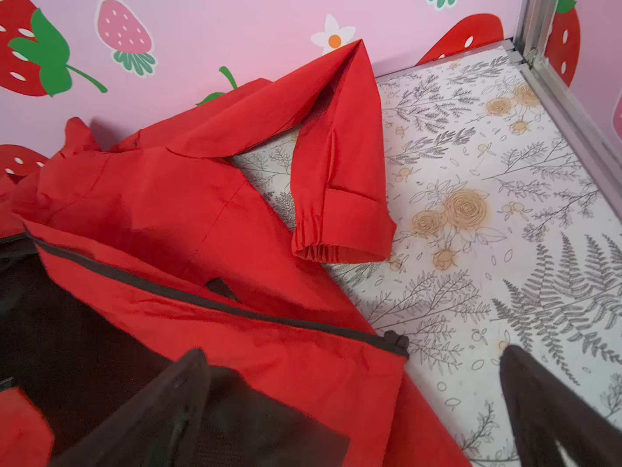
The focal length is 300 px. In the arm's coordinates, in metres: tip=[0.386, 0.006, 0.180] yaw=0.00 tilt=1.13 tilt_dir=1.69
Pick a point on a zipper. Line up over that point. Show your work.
Zipper: pixel (394, 343)
Spot straight below the gripper: (406, 410)
Error right in the picture: about -0.003 m
Error up in the picture: about 0.036 m
Picture right, in the arm's axes = (cos(yaw), sin(yaw)) = (cos(0.00), sin(0.00)) = (1.000, 0.000)
Picture up, in the arm's axes = (-sin(yaw), cos(yaw)) = (0.000, 1.000)
Move = error right * picture right + error up * picture up = -0.003 * (1.000, 0.000) + 0.036 * (0.000, 1.000) = (-0.003, 0.036) m
New position = tip + move = (0.386, 0.006) + (-0.003, 0.036) = (0.383, 0.042) m
Length of the move = sqrt((-0.003)^2 + 0.036^2) = 0.036 m
Lined up before the move (within 0.02 m)? 0.036 >= 0.02, so no
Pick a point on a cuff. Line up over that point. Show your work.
Cuff: pixel (350, 235)
Spot straight below the gripper: (406, 410)
Error right in the picture: about -0.033 m
Error up in the picture: about 0.116 m
Picture right, in the arm's axes = (cos(yaw), sin(yaw)) = (cos(0.00), sin(0.00)) = (1.000, 0.000)
Picture up, in the arm's axes = (-sin(yaw), cos(yaw)) = (0.000, 1.000)
Move = error right * picture right + error up * picture up = -0.033 * (1.000, 0.000) + 0.116 * (0.000, 1.000) = (-0.033, 0.116) m
New position = tip + move = (0.386, 0.006) + (-0.033, 0.116) = (0.353, 0.122) m
Length of the move = sqrt((-0.033)^2 + 0.116^2) = 0.121 m
Lined up before the move (within 0.02 m)? 0.121 >= 0.02, so no
